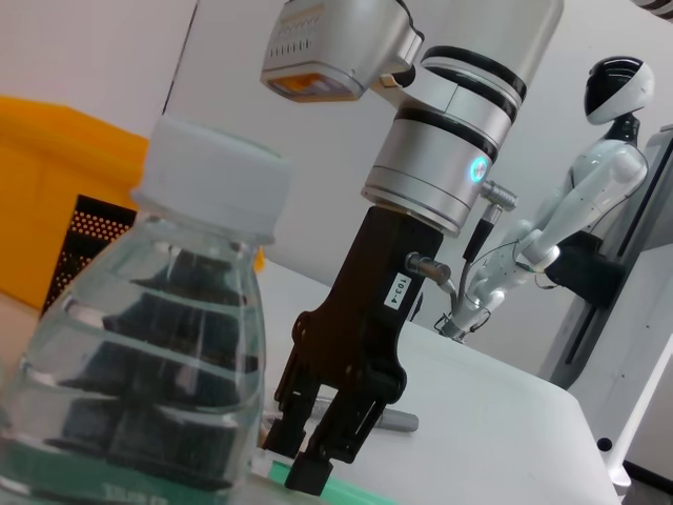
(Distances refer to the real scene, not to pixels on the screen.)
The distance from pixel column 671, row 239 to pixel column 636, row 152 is 26.7 cm.
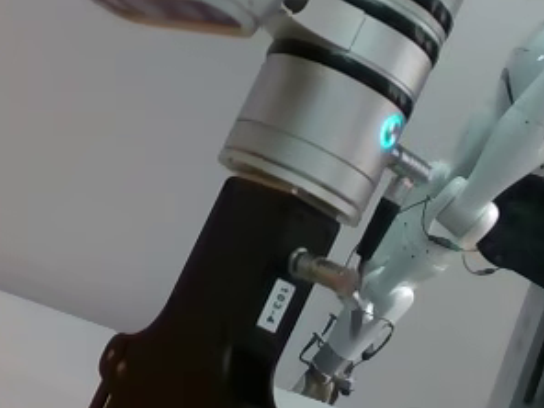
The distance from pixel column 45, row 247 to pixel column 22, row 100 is 10.5 cm.
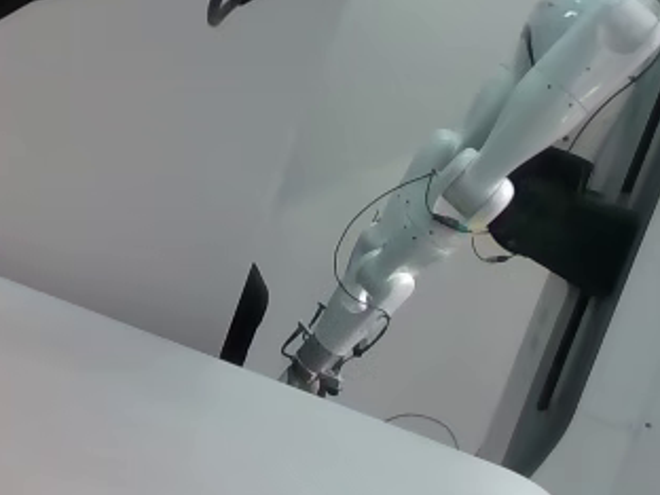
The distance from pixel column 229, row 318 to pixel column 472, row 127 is 130.1 cm.
